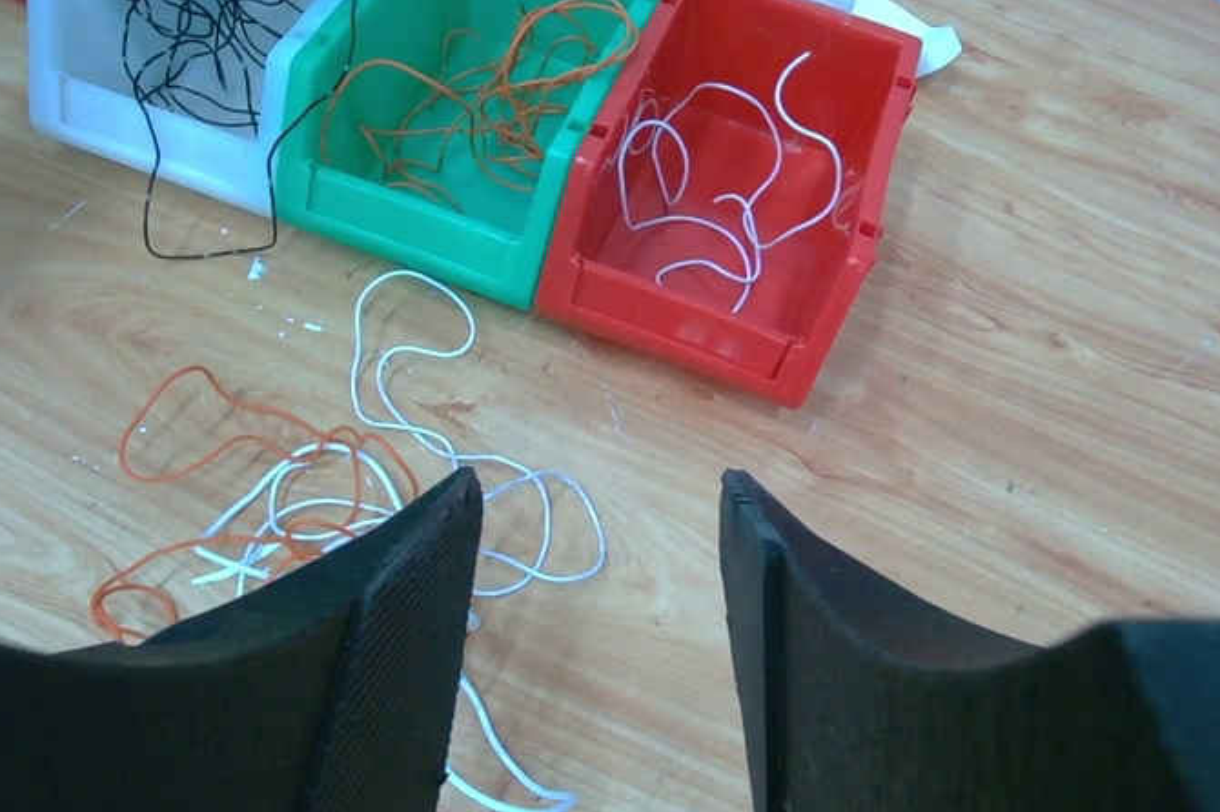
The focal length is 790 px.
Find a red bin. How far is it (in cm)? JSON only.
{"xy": [729, 35], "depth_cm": 37.9}
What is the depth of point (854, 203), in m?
0.320
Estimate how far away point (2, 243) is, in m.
0.350
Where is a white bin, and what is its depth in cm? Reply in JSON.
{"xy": [86, 113], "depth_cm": 33.9}
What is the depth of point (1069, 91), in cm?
47.1
